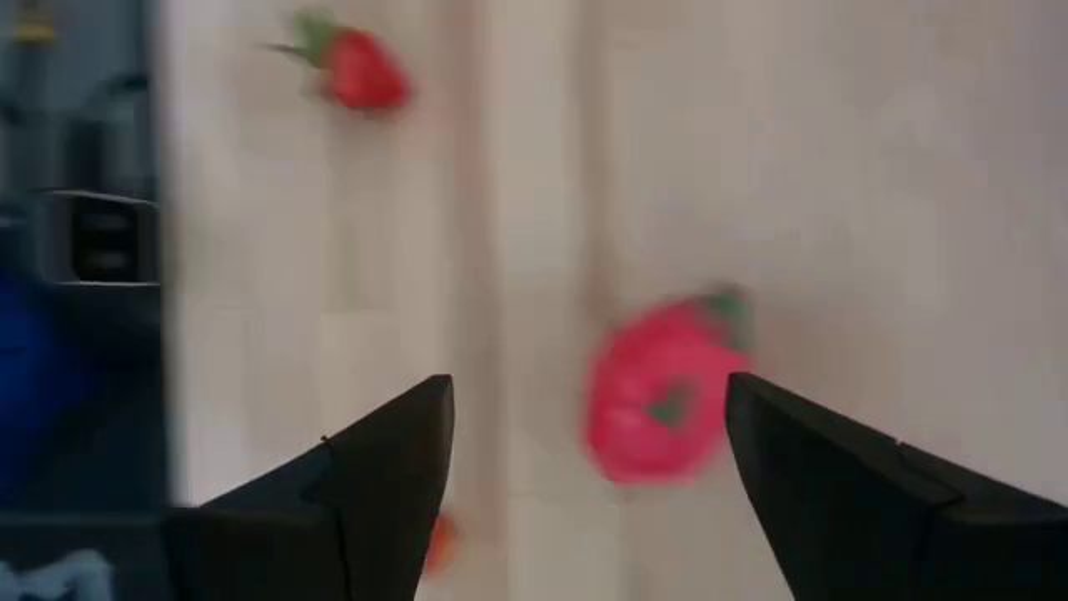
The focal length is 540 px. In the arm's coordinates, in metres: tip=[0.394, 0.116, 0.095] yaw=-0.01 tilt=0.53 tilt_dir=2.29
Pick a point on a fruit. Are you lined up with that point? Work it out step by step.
Fruit: pixel (663, 393)
Going straight down, the gripper lands at: (638, 372)
Offset right in the picture ≈ 0.007 m
Offset up in the picture ≈ -0.006 m
Picture right, in the arm's axes = (cos(yaw), sin(yaw)) = (cos(-0.01), sin(-0.01)) = (1.000, -0.010)
Picture up, in the arm's axes = (-sin(yaw), cos(yaw)) = (0.010, 1.000)
Move = offset right × picture right + offset up × picture up = 0.007 × (1.000, -0.010) + (-0.006) × (0.010, 1.000) = (0.007, -0.006) m
New position = tip + move = (0.394, 0.116) + (0.007, -0.006) = (0.401, 0.110) m
Length of the move = √(0.007² + (-0.006)²) = 0.009 m
Lined up (within 0.02 m)? 0.009 < 0.02, so yes
